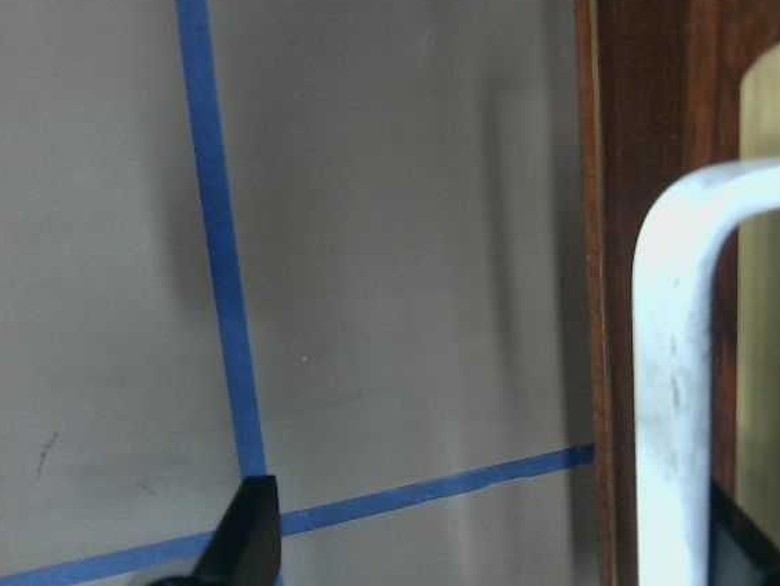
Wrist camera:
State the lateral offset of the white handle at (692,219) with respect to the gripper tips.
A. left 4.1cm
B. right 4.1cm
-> B.
